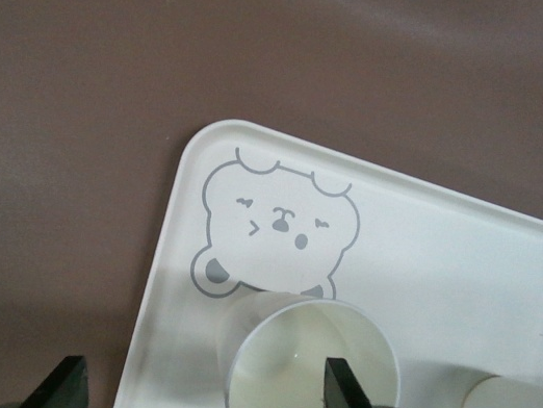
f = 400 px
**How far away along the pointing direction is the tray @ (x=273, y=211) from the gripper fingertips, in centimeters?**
8.9 cm

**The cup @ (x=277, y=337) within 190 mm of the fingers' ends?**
Yes

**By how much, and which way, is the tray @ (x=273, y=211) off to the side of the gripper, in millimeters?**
36 mm to the right

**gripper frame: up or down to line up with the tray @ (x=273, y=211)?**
Up

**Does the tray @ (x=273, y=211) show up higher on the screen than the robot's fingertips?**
Yes

